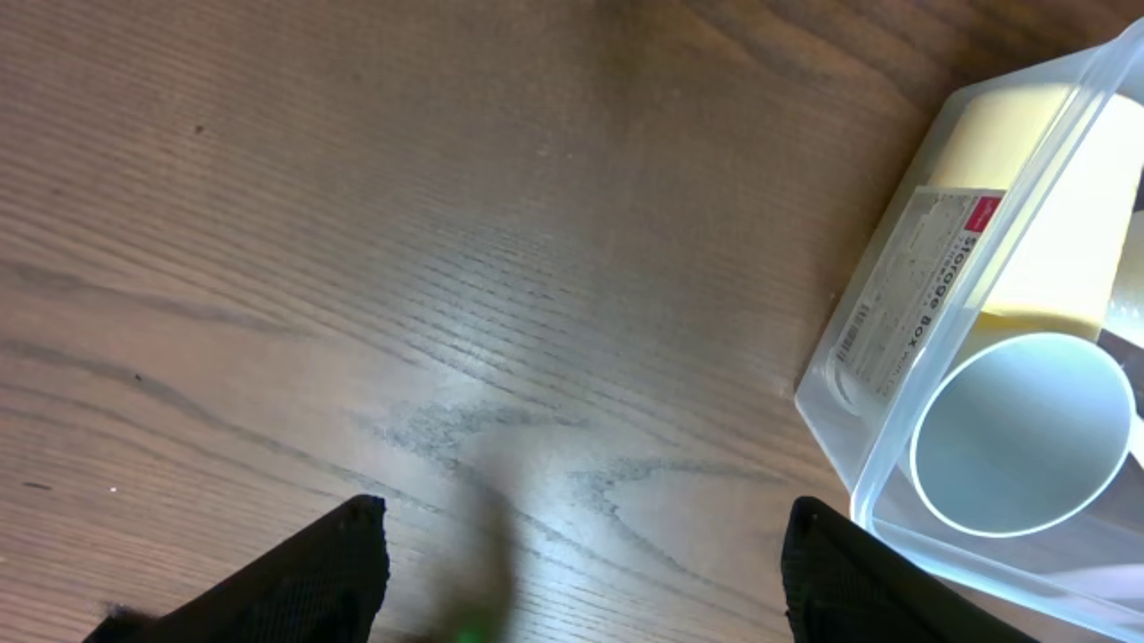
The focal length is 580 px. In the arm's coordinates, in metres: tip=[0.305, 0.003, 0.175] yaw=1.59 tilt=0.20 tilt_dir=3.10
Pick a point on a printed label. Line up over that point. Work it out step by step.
Printed label: at (948, 215)
Spot straight below the gripper: (570, 293)
Gap right in the image ≈ 0.138 m
Gap up in the image ≈ 0.042 m
Image right, in the arm's axes = (cos(yaw), sin(yaw)) = (cos(1.59), sin(1.59)) = (-0.019, 1.000)
Image up, in the arm's axes = (-sin(yaw), cos(yaw)) = (-1.000, -0.019)
Move = gap right × image right + gap up × image up = 0.138 × (-0.019, 1.000) + 0.042 × (-1.000, -0.019) = (-0.045, 0.137) m
Goal = tip + move = (0.305, 0.003) + (-0.045, 0.137) = (0.260, 0.140) m
Distance to move = √((-0.045)² + 0.137²) = 0.144 m
Lined up before moving (within 0.02 m)? 0.144 ≥ 0.02, so no
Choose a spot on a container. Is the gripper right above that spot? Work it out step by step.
Container: at (1082, 588)
Spot straight below the gripper: (570, 293)
Gap right in the image ≈ 0.198 m
Gap up in the image ≈ -0.098 m
Image right, in the arm's axes = (cos(yaw), sin(yaw)) = (cos(1.59), sin(1.59)) = (-0.019, 1.000)
Image up, in the arm's axes = (-sin(yaw), cos(yaw)) = (-1.000, -0.019)
Move = gap right × image right + gap up × image up = 0.198 × (-0.019, 1.000) + (-0.098) × (-1.000, -0.019) = (0.094, 0.200) m
Goal = tip + move = (0.305, 0.003) + (0.094, 0.200) = (0.399, 0.203) m
Distance to move = √(0.094² + 0.200²) = 0.221 m
Lined up (within 0.02 m)? 0.221 ≥ 0.02, so no
